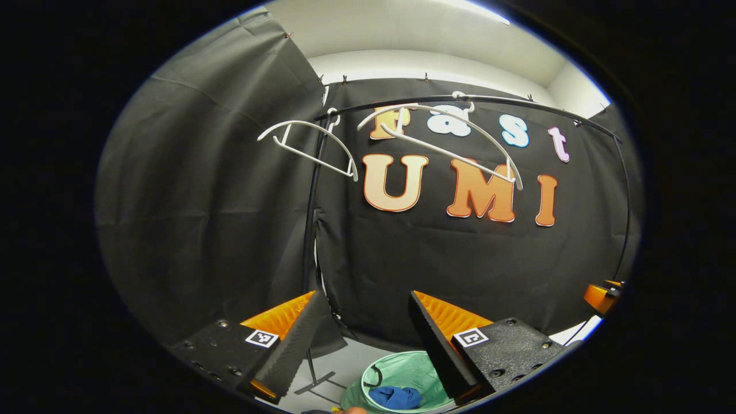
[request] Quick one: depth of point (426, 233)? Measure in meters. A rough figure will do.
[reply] approximately 0.80 m
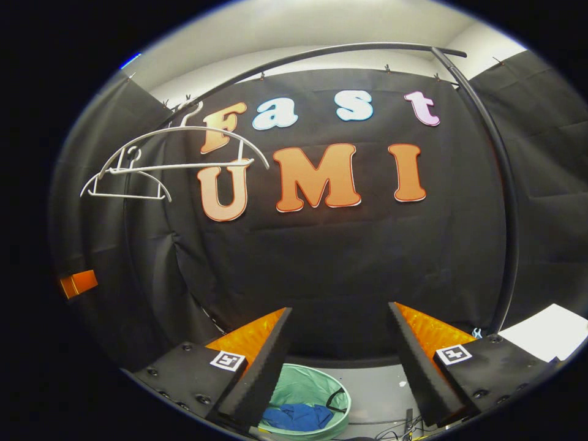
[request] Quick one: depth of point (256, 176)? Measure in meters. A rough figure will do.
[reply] approximately 0.88 m
